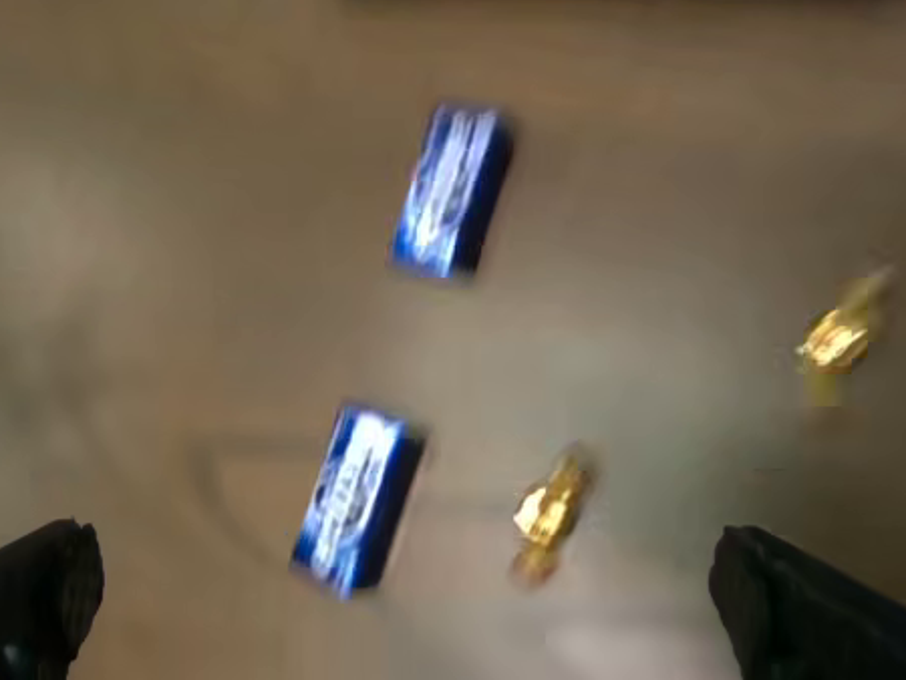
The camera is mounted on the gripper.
gripper opening for the blue candy at x=359, y=497:
4.2 centimetres
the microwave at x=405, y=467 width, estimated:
Microwave not found
